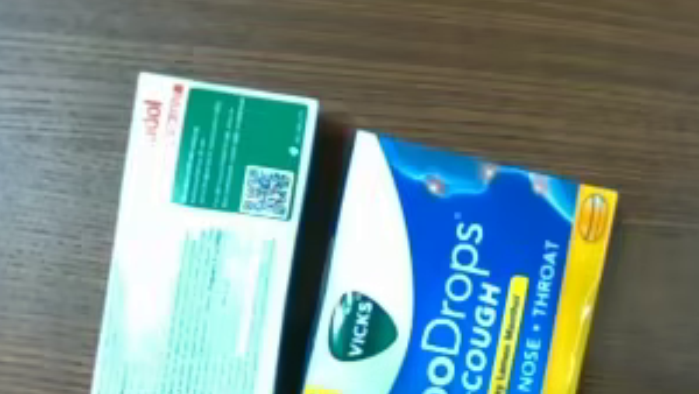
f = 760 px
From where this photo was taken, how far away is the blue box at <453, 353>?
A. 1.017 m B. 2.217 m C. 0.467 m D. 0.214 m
D. 0.214 m
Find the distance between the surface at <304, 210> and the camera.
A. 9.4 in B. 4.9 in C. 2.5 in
A. 9.4 in
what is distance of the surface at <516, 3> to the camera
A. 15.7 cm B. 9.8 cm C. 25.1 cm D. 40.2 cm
C. 25.1 cm
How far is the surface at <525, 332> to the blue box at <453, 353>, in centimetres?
2.2 cm.
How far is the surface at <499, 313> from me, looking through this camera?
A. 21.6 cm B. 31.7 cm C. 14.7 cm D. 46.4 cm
A. 21.6 cm
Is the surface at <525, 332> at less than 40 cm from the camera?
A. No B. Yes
B. Yes
